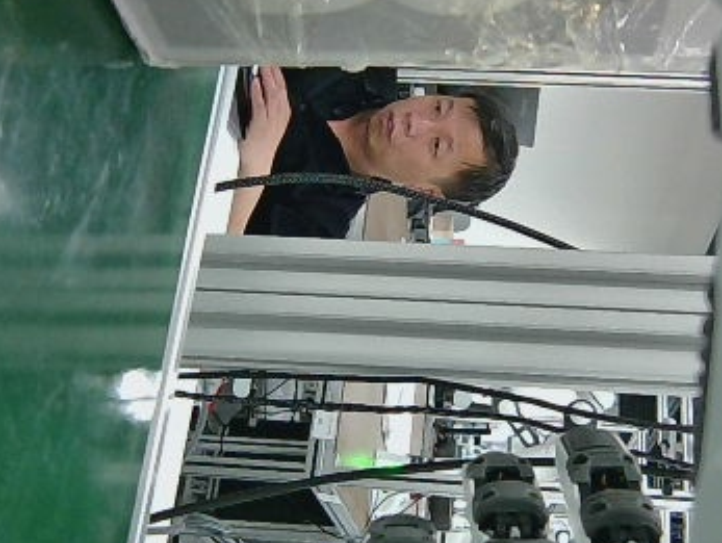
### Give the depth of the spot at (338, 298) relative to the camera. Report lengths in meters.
Around 0.460 m.

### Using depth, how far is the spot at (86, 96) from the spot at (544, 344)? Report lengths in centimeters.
Just about 26.8 cm.

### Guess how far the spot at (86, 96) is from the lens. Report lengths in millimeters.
Looks like 228 mm.

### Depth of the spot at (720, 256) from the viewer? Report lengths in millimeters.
Roughly 89 mm from the viewpoint.

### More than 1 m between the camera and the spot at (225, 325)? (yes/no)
no

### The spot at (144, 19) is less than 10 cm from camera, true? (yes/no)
no

